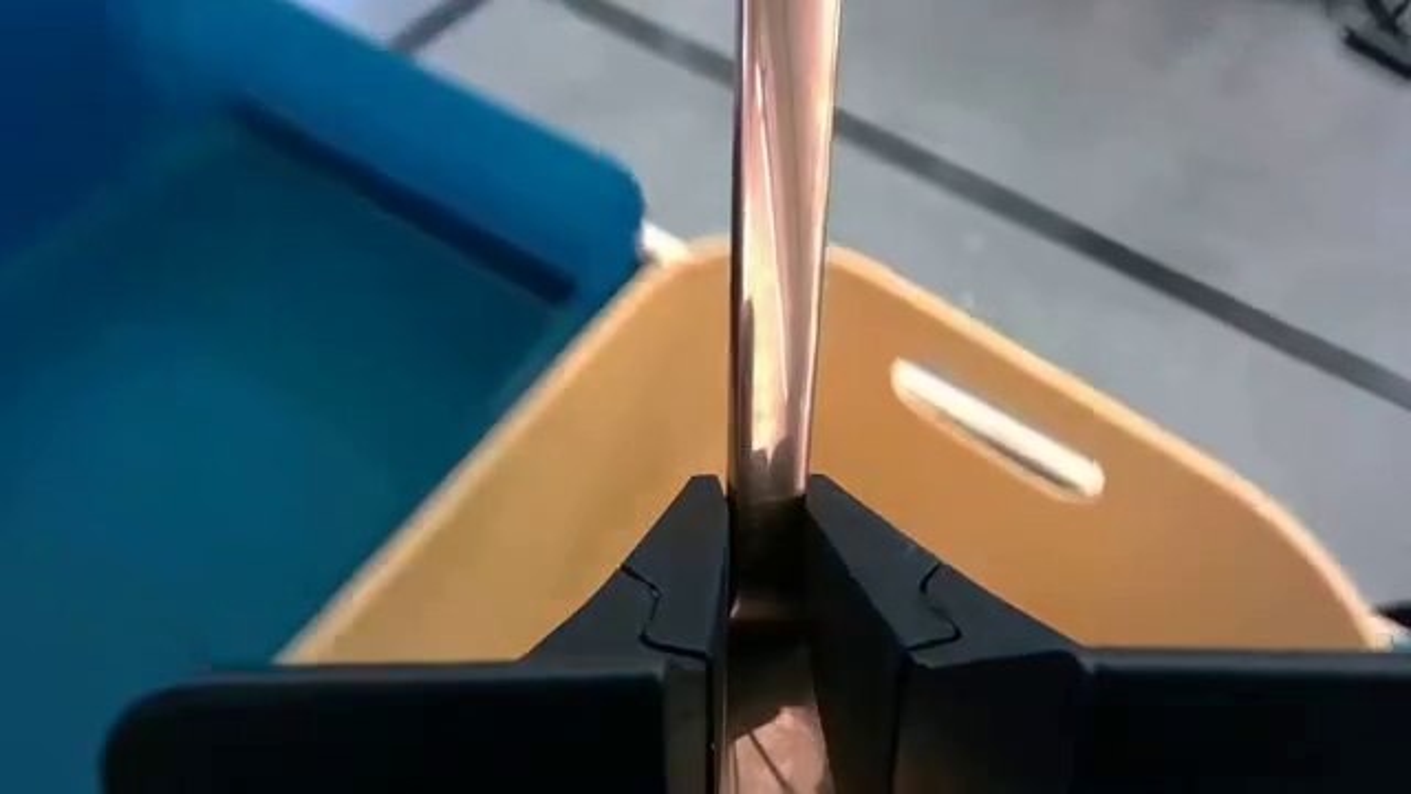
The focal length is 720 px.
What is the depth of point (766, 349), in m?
0.089
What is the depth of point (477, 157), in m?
0.185
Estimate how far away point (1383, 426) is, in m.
0.797
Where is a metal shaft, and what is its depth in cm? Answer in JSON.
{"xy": [785, 65], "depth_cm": 8.3}
